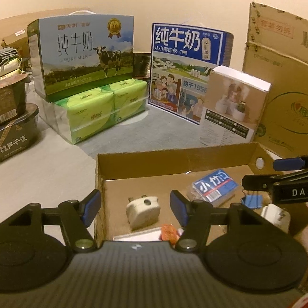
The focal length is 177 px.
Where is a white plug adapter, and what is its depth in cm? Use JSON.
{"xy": [144, 211], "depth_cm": 21.0}
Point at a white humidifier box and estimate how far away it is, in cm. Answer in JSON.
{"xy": [233, 104], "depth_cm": 31.3}
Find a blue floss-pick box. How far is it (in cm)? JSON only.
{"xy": [214, 186], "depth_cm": 26.3}
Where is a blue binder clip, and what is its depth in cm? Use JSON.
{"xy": [252, 201], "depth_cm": 25.4}
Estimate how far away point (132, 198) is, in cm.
27.7
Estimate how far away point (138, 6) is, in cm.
101.2
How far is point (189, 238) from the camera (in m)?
0.064
